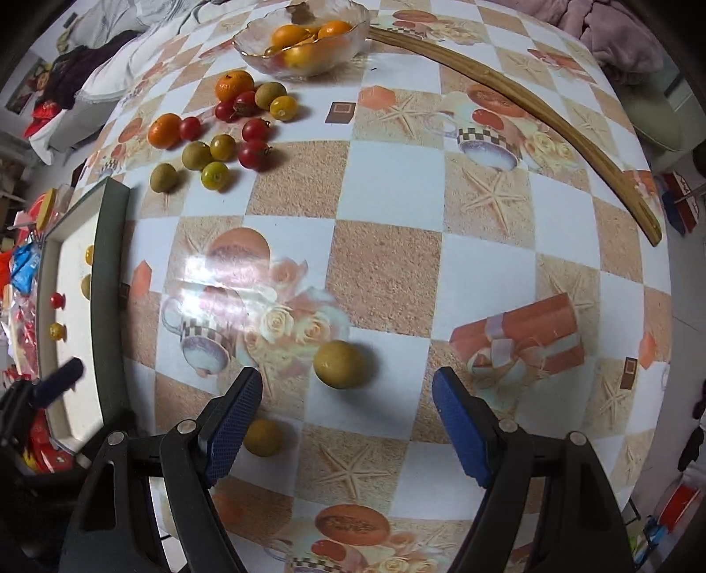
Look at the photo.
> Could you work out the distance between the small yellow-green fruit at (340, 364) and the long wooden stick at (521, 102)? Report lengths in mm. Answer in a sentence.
The small yellow-green fruit at (340, 364) and the long wooden stick at (521, 102) sit about 249mm from each other.
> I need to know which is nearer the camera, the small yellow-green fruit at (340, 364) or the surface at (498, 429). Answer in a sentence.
Of the surface at (498, 429) and the small yellow-green fruit at (340, 364), the one nearer the lens is the surface at (498, 429).
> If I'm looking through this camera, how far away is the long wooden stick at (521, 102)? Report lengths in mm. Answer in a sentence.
Seen from the camera, the long wooden stick at (521, 102) lies at a depth of 145mm.
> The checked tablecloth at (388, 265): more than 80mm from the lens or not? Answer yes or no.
Yes
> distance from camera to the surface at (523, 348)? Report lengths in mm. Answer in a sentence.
From the lens, the surface at (523, 348) is about 140mm away.
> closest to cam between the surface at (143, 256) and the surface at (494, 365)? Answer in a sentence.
In the depth comparison of the surface at (143, 256) and the surface at (494, 365), the closer one is the surface at (494, 365).
